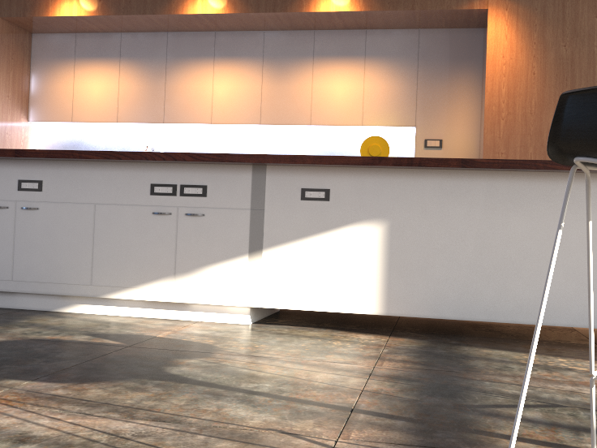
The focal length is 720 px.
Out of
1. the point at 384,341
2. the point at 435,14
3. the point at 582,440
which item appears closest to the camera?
the point at 582,440

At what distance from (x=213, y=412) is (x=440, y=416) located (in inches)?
27.1

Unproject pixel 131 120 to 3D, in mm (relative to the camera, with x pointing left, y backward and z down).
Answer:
(1641, -7069, -1018)

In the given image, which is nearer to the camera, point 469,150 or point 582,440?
point 582,440

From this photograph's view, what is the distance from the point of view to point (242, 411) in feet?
7.08

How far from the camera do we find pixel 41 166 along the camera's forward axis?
4329 mm

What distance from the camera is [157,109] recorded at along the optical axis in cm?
702

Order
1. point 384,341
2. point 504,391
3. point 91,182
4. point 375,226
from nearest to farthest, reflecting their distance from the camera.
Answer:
1. point 504,391
2. point 384,341
3. point 375,226
4. point 91,182

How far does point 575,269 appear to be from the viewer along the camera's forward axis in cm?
373

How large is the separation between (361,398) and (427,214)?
1691mm

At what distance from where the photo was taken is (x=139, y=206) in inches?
165

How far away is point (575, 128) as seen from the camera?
1.31 m

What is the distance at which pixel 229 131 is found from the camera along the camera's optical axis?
23.3 feet

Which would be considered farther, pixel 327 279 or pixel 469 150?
pixel 469 150

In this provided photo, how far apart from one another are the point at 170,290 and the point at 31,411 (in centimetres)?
210

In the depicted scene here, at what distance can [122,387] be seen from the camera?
7.92 feet

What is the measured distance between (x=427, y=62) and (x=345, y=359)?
4099 millimetres

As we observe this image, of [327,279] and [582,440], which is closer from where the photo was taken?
[582,440]

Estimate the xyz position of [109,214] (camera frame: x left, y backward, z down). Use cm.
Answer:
(111, -424, -6)

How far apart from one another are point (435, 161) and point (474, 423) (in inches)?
73.8

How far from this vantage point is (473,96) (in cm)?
644

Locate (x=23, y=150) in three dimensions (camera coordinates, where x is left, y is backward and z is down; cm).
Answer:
(162, -422, -43)

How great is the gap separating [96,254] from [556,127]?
3.37 m
